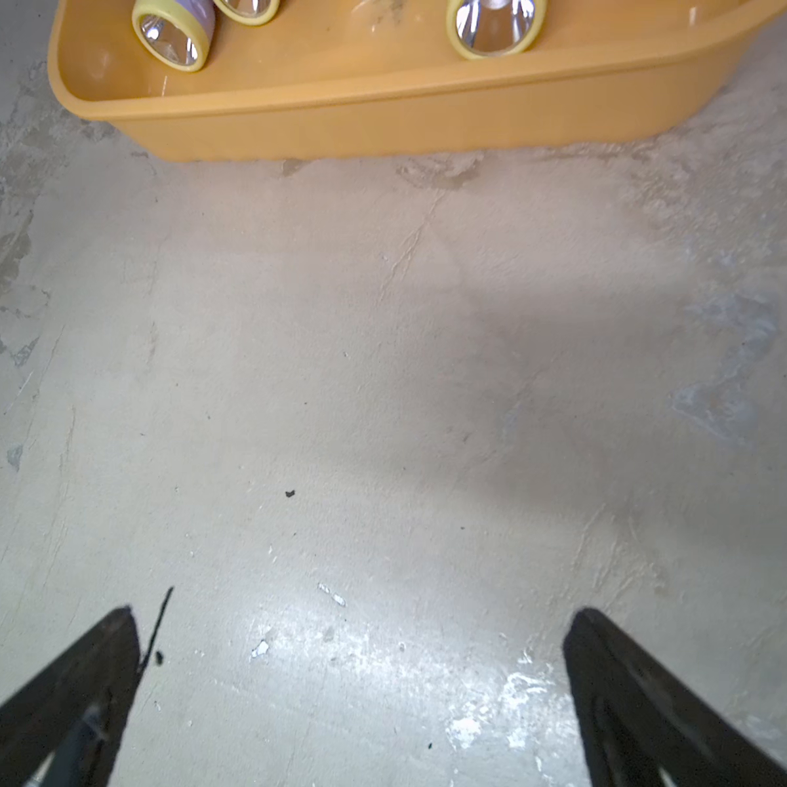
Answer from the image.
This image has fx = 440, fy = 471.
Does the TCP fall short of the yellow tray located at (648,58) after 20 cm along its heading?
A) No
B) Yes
A
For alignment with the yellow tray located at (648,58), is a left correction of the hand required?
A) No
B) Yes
A
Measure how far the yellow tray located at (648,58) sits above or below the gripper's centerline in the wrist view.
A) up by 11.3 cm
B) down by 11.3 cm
A
